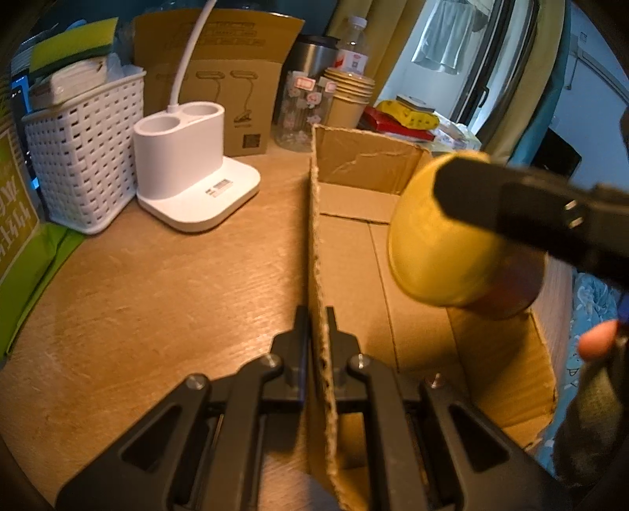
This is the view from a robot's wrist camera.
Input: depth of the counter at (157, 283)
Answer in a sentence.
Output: The counter at (157, 283) lies at roughly 13.5 centimeters from the camera.
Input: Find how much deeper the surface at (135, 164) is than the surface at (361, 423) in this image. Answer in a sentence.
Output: The distance from the camera to the surface at (135, 164) minus the distance to the surface at (361, 423) comes out to 5.6 centimeters.
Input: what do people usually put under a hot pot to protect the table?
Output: a trivet or pot holder
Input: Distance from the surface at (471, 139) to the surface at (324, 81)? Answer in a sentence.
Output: The distance of the surface at (324, 81) from the surface at (471, 139) is about 55.5 centimeters.
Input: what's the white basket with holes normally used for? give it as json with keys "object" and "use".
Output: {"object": "white basket", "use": "holding and organizing small items"}
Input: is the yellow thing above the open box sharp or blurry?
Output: it looks a bit blurry, probably from being moved or being close to the camera.
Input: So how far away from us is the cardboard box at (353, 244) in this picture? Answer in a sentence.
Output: The picture puts the cardboard box at (353, 244) at a depth of 19.7 centimeters.
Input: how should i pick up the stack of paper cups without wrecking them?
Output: grip the stack gently around the sides so the cups don't get crushed.
